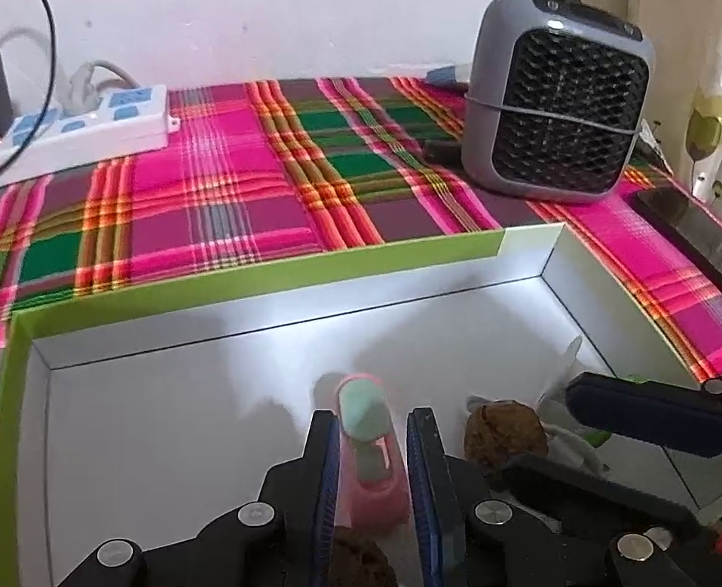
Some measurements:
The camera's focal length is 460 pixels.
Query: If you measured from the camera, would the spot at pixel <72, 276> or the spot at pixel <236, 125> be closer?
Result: the spot at pixel <72, 276>
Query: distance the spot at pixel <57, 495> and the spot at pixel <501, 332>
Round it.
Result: around 7 in
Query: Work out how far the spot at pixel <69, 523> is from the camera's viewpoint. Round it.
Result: around 5 in
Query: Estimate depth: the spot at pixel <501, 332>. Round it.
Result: around 8 in
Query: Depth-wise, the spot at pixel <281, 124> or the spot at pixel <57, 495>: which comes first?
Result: the spot at pixel <57, 495>
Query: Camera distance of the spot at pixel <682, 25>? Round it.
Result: around 12 in
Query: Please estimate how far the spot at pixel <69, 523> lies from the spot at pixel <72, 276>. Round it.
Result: around 5 in
